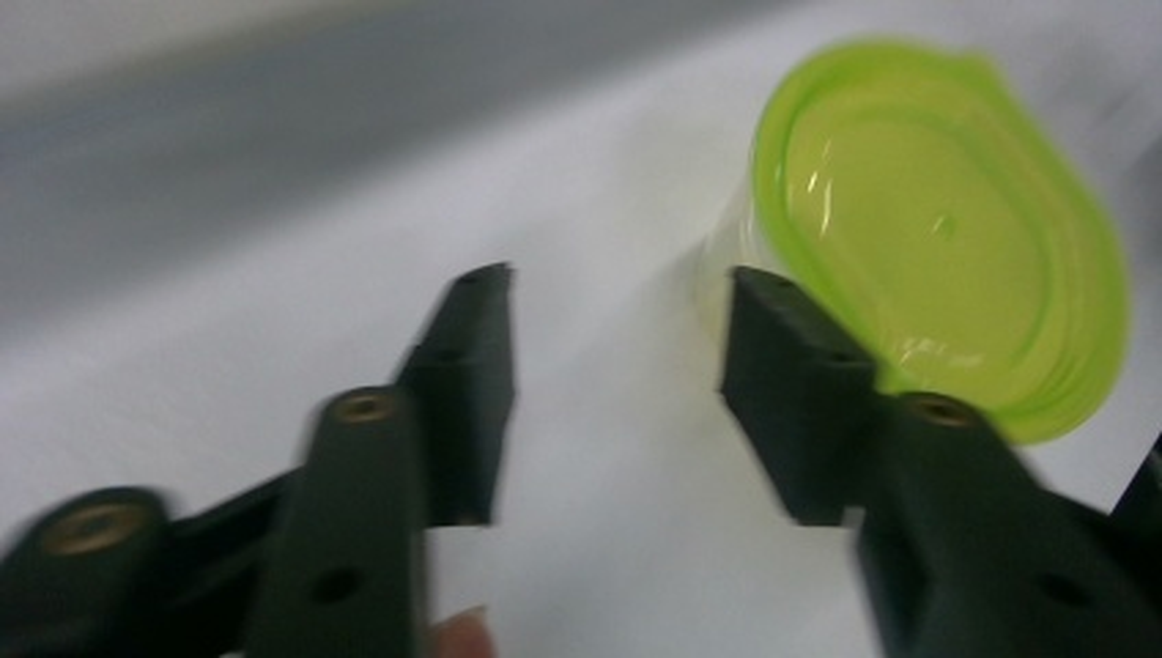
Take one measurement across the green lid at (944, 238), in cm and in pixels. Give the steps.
Physical size ≈ 11.1 cm
Edge pixels: (807, 64), (1085, 417)
Apparent size = sqrt((1085 - 807)^2 + (417 - 64)^2) = 449 px
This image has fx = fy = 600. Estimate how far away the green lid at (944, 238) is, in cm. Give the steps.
Depth = focal length * physical size / apparent size = 600 * 11.1 / 449 = 14.8 cm
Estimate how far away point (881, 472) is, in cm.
7.0
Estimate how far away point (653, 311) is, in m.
0.181
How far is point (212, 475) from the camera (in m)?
0.133
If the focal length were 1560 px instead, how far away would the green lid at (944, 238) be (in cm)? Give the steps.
Depth = focal length * physical size / apparent size = 1560 * 11.1 / 449 = 38.6 cm
